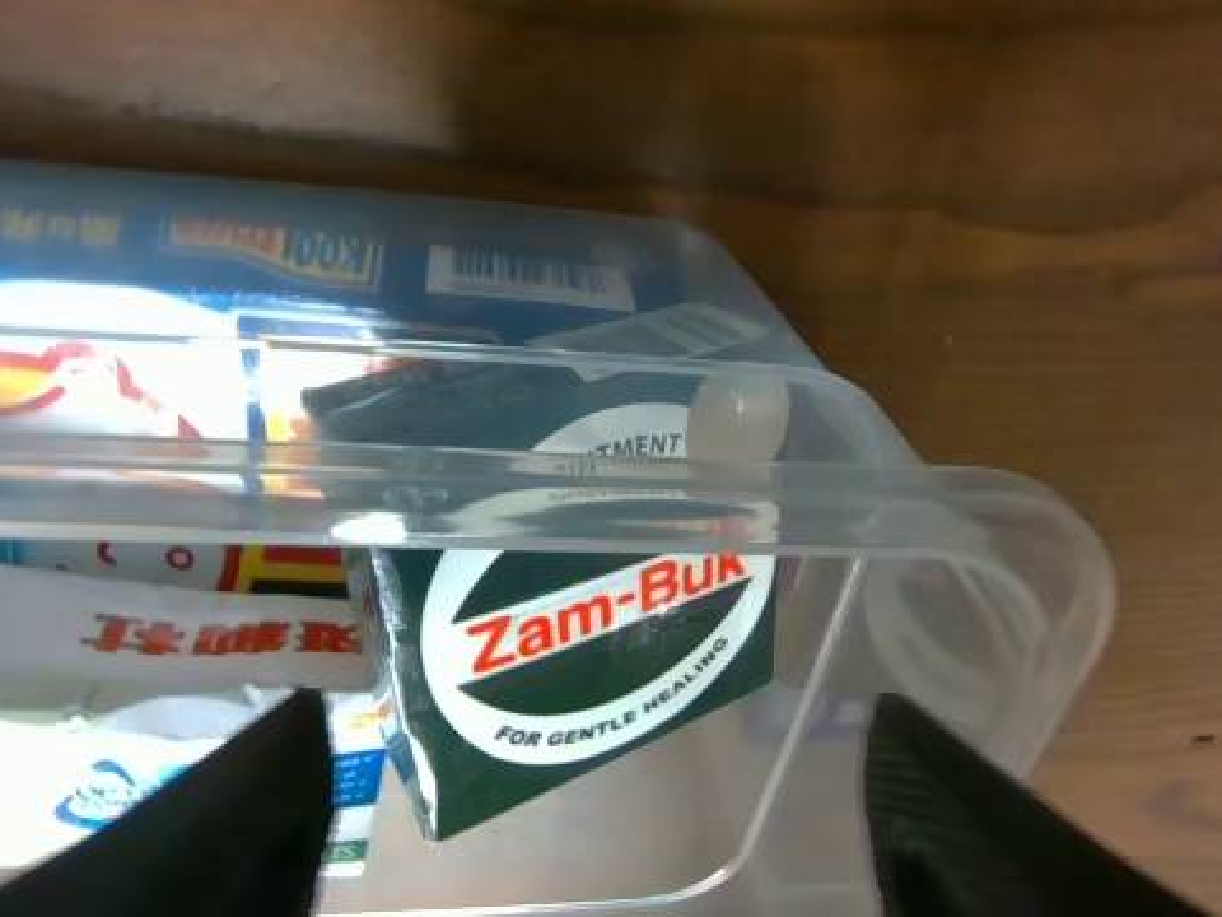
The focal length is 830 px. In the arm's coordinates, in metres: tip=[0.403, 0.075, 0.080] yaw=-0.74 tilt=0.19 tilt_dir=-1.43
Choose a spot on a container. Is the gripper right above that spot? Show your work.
Container: pixel (365, 268)
Spot straight below the gripper: (590, 722)
Error right in the image ≈ -0.024 m
Error up in the image ≈ 0.044 m
Image right, in the arm's axes = (cos(yaw), sin(yaw)) = (cos(-0.74), sin(-0.74)) = (0.738, -0.674)
Image up, in the arm's axes = (-sin(yaw), cos(yaw)) = (0.674, 0.738)
Move = error right × image right + error up × image up = -0.024 × (0.738, -0.674) + 0.044 × (0.674, 0.738) = (0.012, 0.049) m
Goal = tip + move = (0.403, 0.075) + (0.012, 0.049) = (0.415, 0.124) m
Length of the move = √(0.012² + 0.049²) = 0.050 m
Lined up (within 0.02 m)? 0.050 ≥ 0.02, so no
